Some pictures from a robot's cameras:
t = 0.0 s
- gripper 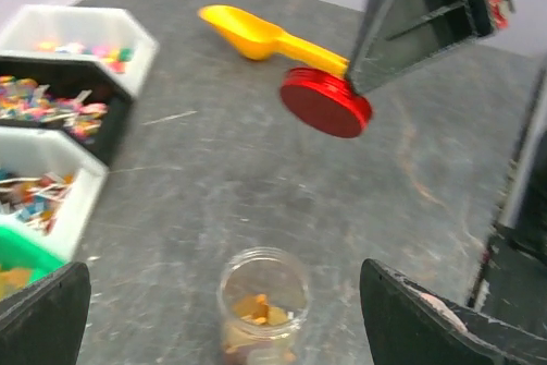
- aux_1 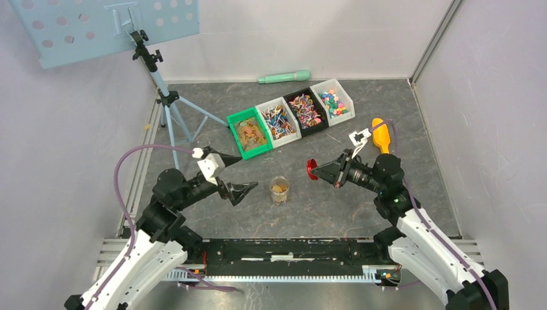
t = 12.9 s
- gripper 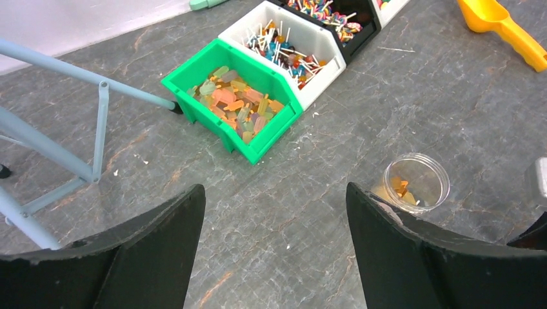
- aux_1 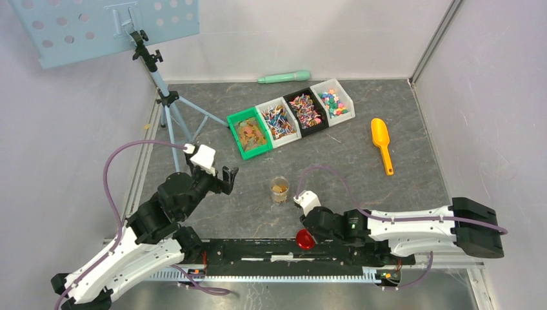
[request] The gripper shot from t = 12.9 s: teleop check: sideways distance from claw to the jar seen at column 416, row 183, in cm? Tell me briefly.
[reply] About 16.9 cm right.
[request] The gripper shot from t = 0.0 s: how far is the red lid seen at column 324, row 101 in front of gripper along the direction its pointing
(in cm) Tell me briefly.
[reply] 15.6 cm or so.
